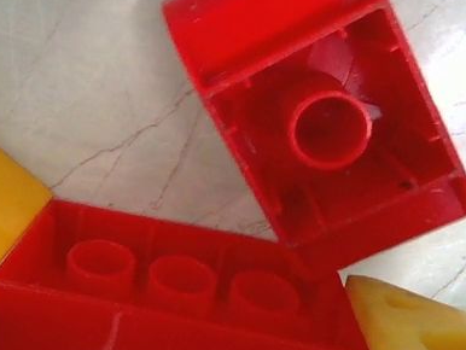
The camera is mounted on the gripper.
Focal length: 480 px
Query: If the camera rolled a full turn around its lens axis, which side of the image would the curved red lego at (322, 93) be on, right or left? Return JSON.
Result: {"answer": "right"}
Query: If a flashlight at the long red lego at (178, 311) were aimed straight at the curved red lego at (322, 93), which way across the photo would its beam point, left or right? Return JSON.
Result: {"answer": "right"}
